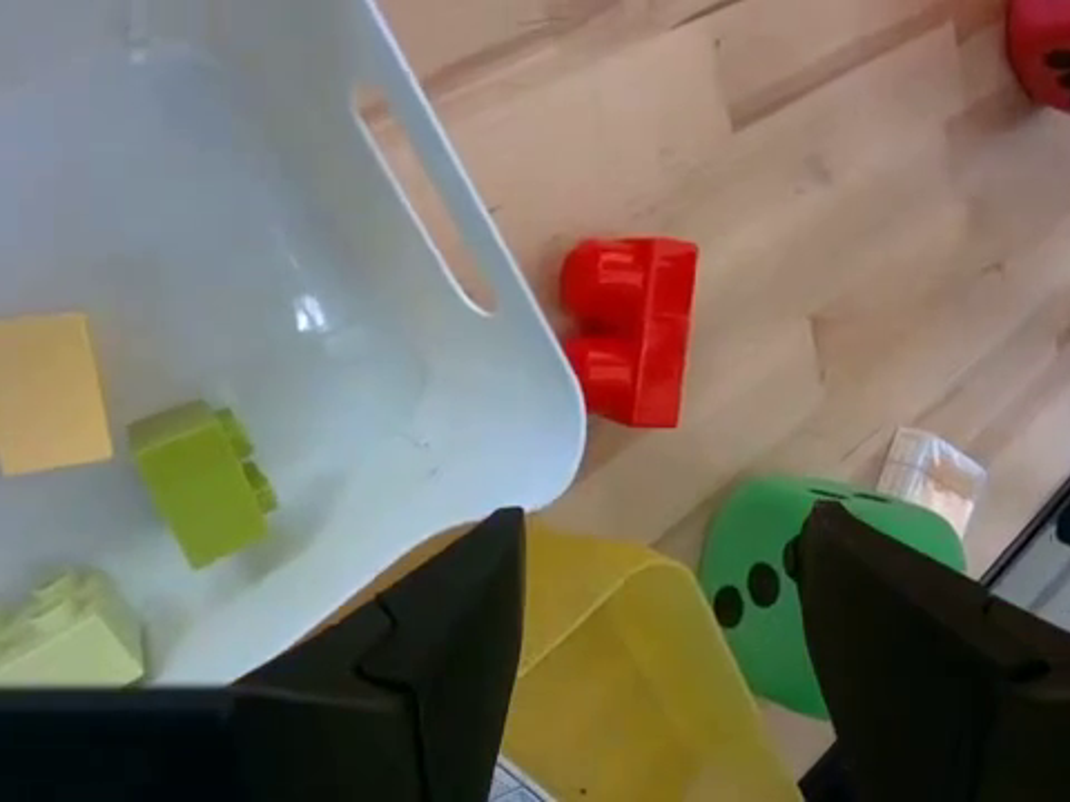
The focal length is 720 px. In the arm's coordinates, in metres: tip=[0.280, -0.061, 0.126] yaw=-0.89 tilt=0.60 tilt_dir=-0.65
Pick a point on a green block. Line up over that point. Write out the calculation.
Green block: pixel (215, 497)
Spot straight below the gripper: (382, 391)
Error right in the picture ≈ -0.051 m
Error up in the picture ≈ -0.017 m
Picture right, in the arm's axes = (cos(yaw), sin(yaw)) = (cos(-0.89), sin(-0.89)) = (0.629, -0.777)
Picture up, in the arm's axes = (-sin(yaw), cos(yaw)) = (0.777, 0.629)
Move = error right × picture right + error up × picture up = -0.051 × (0.629, -0.777) + (-0.017) × (0.777, 0.629) = (-0.045, 0.029) m
New position = tip + move = (0.280, -0.061) + (-0.045, 0.029) = (0.235, -0.032) m
Distance to move = √((-0.045)² + 0.029²) = 0.054 m
Already lined up (within 0.02 m)? 0.054 ≥ 0.02, so no
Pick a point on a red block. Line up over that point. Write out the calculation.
Red block: pixel (625, 279)
Spot straight below the gripper: (382, 391)
Error right in the picture ≈ 0.074 m
Error up in the picture ≈ 0.033 m
Picture right, in the arm's axes = (cos(yaw), sin(yaw)) = (cos(-0.89), sin(-0.89)) = (0.629, -0.777)
Picture up, in the arm's axes = (-sin(yaw), cos(yaw)) = (0.777, 0.629)
Move = error right × picture right + error up × picture up = 0.074 × (0.629, -0.777) + 0.033 × (0.777, 0.629) = (0.072, -0.037) m
New position = tip + move = (0.280, -0.061) + (0.072, -0.037) = (0.352, -0.098) m
Distance to move = √(0.072² + (-0.037)²) = 0.081 m
Already lined up (within 0.02 m)? 0.081 ≥ 0.02, so no
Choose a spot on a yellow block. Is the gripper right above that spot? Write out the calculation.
Yellow block: pixel (21, 355)
Spot straight below the gripper: (382, 391)
Error right in the picture ≈ -0.084 m
Error up in the picture ≈ 0.022 m
Picture right, in the arm's axes = (cos(yaw), sin(yaw)) = (cos(-0.89), sin(-0.89)) = (0.629, -0.777)
Picture up, in the arm's axes = (-sin(yaw), cos(yaw)) = (0.777, 0.629)
Move = error right × picture right + error up × picture up = -0.084 × (0.629, -0.777) + 0.022 × (0.777, 0.629) = (-0.036, 0.079) m
New position = tip + move = (0.280, -0.061) + (-0.036, 0.079) = (0.244, 0.018) m
Distance to move = √((-0.036)² + 0.079²) = 0.087 m
Lined up (within 0.02 m)? 0.087 ≥ 0.02, so no
